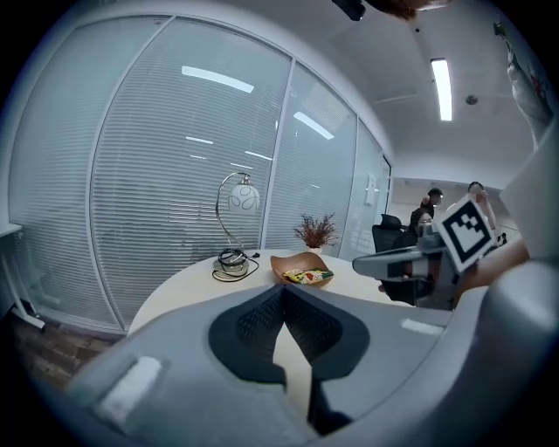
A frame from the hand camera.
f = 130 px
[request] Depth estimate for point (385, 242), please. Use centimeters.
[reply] About 122.4cm.
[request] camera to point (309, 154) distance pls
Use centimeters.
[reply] Point (309, 154) sits about 99.4cm away.
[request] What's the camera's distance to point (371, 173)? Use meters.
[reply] I'd estimate 1.756m.
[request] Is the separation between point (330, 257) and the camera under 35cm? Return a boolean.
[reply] False
